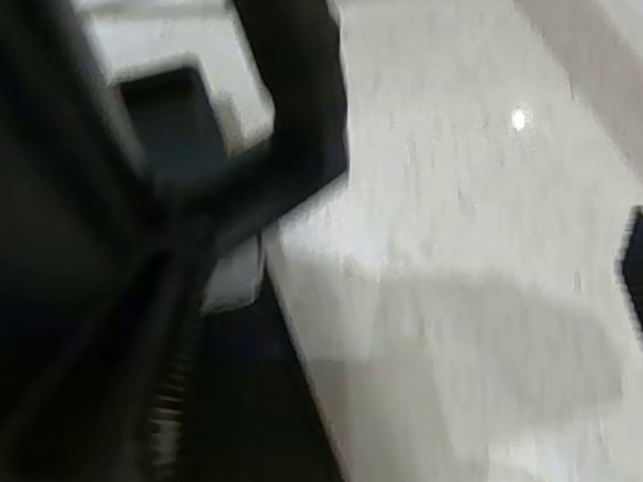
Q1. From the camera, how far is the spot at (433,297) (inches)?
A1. 11.2in.

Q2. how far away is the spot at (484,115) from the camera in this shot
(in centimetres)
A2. 33.3cm.

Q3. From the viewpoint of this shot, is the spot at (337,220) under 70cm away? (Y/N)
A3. Y.

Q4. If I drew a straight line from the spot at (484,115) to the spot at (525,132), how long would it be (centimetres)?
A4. 1.9cm.

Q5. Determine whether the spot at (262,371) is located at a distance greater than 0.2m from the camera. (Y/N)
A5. Y.

